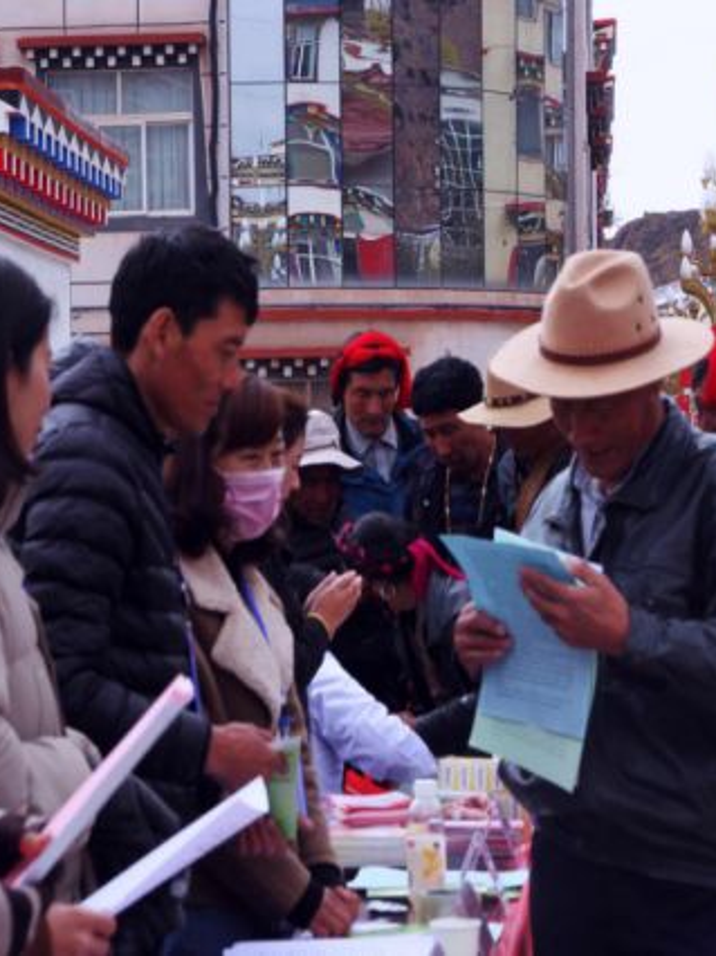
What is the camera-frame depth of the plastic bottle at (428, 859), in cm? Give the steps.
Opposite edges: (425, 779), (425, 922)
Real size parallel to the image plane ≈ 33.4 cm
Size in pixels = 922 − 779 = 143 px
Focal length ≈ 1960 px
Distance = focal length × real size / size in pixels = 1960 × 33.4 / 143 = 457.8 cm
